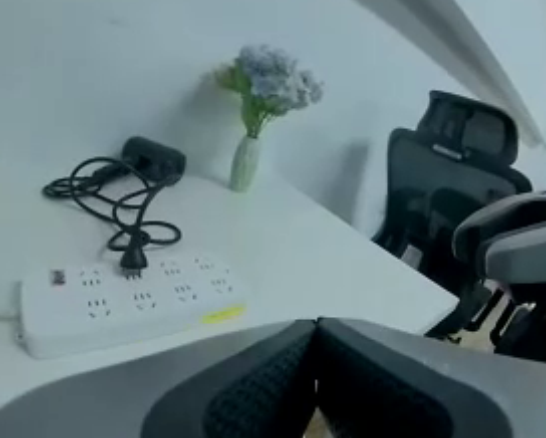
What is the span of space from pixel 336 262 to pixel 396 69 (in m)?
0.869

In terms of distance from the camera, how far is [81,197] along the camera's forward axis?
1.567ft

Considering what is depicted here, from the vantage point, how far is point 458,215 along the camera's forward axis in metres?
0.872

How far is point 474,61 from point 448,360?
1.845m

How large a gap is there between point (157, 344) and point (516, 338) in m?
1.077

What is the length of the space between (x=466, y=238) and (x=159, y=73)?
662mm

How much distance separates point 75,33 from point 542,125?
381.9cm

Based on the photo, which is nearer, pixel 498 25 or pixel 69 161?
pixel 69 161

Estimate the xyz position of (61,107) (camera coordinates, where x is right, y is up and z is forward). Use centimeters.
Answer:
(-43.6, 20.6, 53.7)

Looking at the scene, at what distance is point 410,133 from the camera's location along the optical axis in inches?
37.88

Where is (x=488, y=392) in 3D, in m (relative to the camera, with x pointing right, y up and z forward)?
(0.044, -0.040, 0.053)

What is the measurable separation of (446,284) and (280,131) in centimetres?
77.5

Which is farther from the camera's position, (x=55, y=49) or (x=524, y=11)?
(x=524, y=11)

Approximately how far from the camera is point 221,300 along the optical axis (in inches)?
13.09

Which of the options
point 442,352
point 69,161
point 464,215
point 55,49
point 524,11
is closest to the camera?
point 442,352

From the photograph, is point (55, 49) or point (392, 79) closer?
point (55, 49)

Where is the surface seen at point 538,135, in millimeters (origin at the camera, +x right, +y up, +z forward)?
(2925, 819, 2497)

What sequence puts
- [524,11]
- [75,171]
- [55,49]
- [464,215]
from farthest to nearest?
1. [524,11]
2. [464,215]
3. [55,49]
4. [75,171]

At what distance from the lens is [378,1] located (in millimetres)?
801

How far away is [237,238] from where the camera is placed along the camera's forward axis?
525 mm

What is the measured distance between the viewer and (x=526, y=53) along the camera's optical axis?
4.466ft

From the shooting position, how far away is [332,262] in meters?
0.530

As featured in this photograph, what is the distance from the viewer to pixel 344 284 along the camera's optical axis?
475 mm
